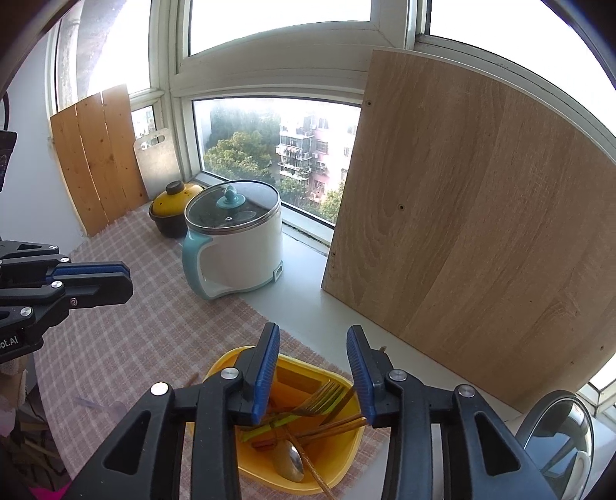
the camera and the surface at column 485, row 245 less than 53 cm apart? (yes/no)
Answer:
yes
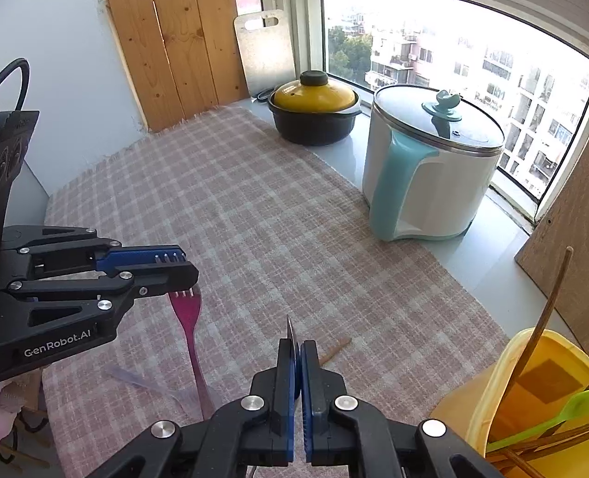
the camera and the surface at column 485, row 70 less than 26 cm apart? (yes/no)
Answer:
no
